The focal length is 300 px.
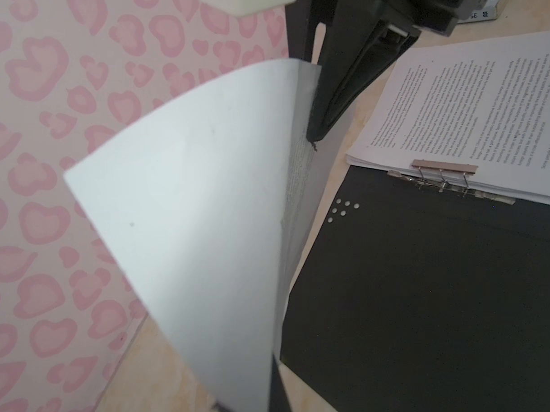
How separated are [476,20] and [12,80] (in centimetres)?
69.6

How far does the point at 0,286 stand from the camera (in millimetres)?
460

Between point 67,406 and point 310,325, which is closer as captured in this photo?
point 310,325

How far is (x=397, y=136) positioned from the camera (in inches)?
17.65

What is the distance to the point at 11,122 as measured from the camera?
430 mm

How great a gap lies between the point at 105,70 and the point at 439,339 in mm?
601

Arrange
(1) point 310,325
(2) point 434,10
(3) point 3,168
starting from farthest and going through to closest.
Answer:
(3) point 3,168, (1) point 310,325, (2) point 434,10

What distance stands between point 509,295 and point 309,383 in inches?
8.83

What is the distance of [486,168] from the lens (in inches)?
14.36

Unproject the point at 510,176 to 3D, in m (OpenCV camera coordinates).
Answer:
(0.254, -0.031, 0.347)

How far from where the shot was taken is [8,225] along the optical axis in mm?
451

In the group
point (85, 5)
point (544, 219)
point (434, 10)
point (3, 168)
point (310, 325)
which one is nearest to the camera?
point (434, 10)

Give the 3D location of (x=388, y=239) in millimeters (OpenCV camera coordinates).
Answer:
(140, 38, 393)

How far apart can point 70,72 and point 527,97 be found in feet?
2.119

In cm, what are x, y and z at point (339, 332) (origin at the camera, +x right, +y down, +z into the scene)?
(7.5, 14.1, 37.7)

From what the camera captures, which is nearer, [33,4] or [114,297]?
[33,4]

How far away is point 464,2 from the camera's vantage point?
138 mm

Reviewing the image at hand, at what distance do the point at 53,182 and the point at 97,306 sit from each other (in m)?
0.234

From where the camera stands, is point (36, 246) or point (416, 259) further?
point (36, 246)

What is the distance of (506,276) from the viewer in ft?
1.025

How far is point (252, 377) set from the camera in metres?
0.078

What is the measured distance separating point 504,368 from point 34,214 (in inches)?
24.90

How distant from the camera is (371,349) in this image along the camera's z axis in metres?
0.349
